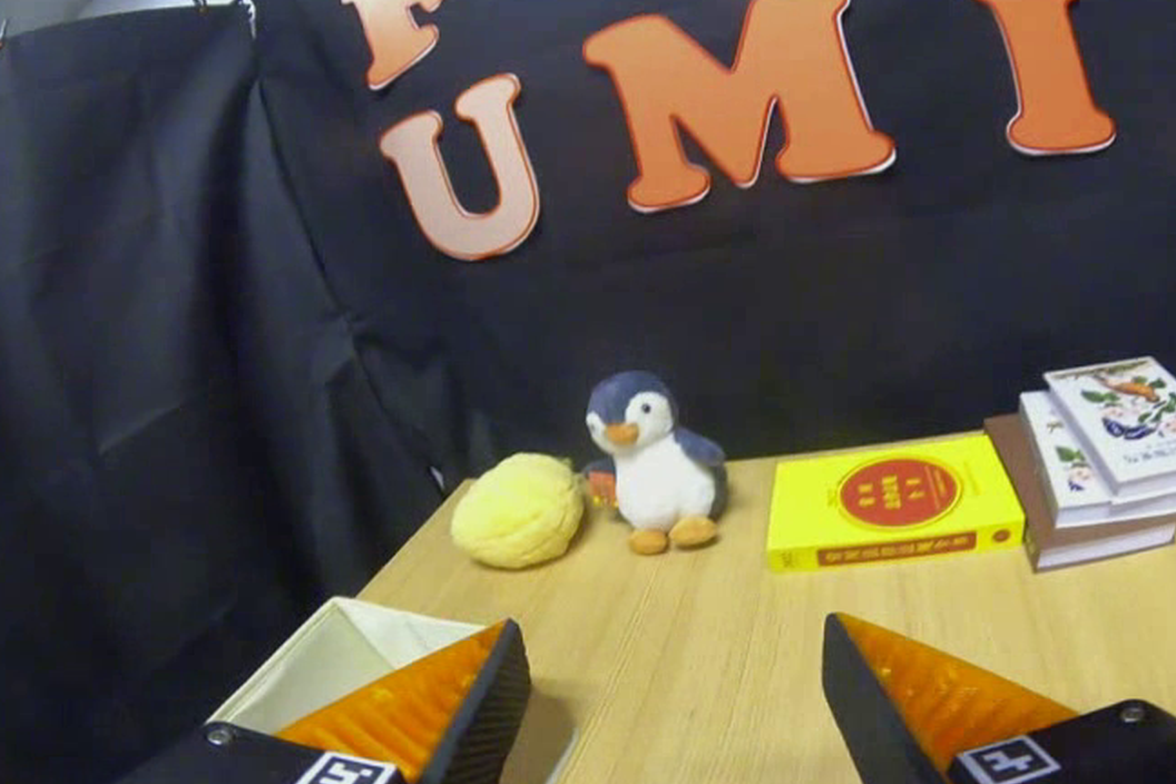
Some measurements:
**If you stood in front of the camera looking at it, would the yellow book at (913, 498) be on your left?**
Yes

**If this photo were flipped horizontally, which side would the yellow book at (913, 498) be on, right or left?**
Left

